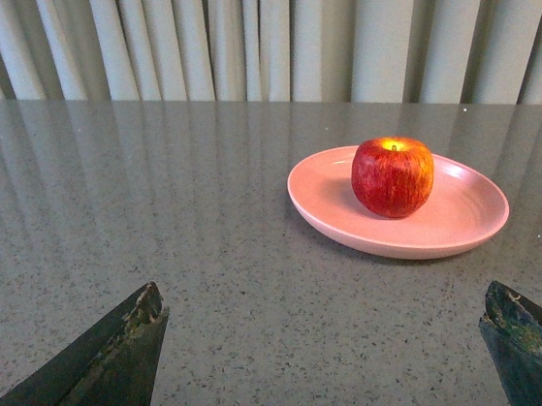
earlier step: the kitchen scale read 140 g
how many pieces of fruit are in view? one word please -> one
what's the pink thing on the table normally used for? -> serving or holding food
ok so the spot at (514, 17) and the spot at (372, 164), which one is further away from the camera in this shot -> Depth comparison of the spot at (514, 17) and the spot at (372, 164): the farther is the spot at (514, 17).
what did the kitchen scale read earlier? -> 140 g
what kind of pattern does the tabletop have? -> fine speckles
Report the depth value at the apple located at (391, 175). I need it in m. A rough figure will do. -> The distance from the camera to the apple located at (391, 175) is 0.31m.
